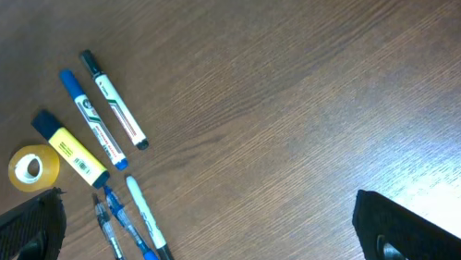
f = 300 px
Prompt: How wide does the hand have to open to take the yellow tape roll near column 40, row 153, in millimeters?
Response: About 58 millimeters across.

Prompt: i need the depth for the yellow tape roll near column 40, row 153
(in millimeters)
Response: Roughly 355 millimeters.

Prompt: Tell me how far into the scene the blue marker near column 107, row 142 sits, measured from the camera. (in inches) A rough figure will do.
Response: 14 inches.

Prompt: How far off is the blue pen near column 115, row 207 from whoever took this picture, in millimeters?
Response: 348 millimeters from the camera.

